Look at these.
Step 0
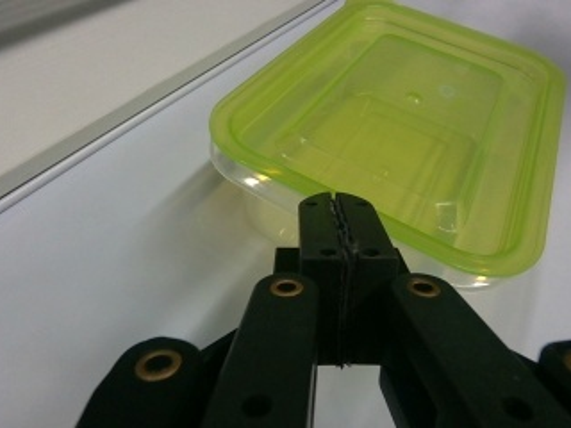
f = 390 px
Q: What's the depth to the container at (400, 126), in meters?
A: 0.200m
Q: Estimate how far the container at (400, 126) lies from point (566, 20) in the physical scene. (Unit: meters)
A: 0.280m
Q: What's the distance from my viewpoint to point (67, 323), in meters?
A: 0.128m
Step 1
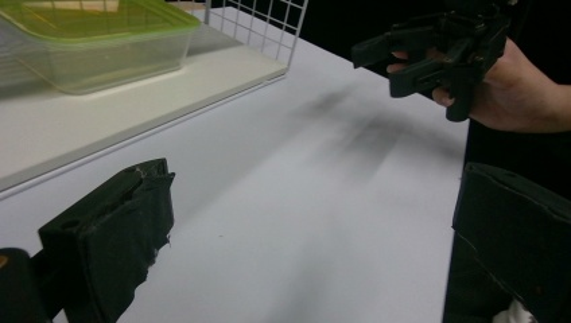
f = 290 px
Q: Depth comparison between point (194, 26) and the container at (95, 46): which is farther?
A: point (194, 26)
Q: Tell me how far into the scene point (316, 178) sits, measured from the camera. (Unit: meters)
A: 0.258m
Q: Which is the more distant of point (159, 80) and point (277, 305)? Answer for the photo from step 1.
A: point (159, 80)
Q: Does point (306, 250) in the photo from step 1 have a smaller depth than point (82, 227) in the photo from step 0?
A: nope
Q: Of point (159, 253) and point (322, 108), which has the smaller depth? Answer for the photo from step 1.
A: point (159, 253)
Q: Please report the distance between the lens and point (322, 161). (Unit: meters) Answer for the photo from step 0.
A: 0.187m
